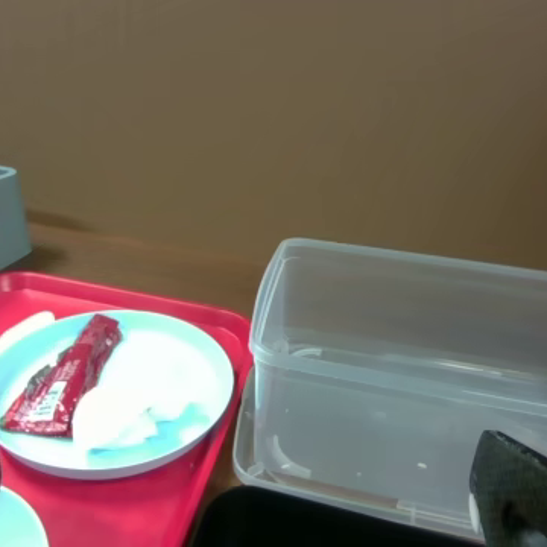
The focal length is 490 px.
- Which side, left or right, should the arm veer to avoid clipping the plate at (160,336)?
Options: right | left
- right
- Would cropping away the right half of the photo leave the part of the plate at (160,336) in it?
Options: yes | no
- yes
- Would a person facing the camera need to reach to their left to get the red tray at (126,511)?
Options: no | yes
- no
